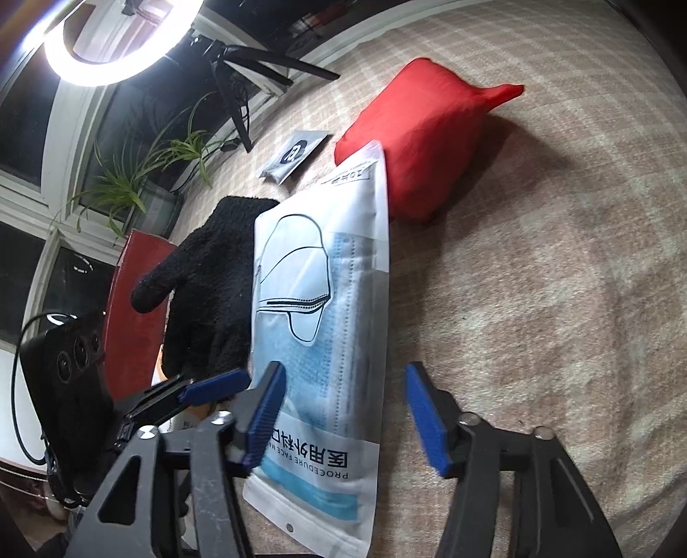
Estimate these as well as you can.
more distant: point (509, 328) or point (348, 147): point (348, 147)
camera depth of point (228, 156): 40.7 centimetres
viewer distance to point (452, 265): 13.3 centimetres
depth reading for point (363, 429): 11.6 centimetres
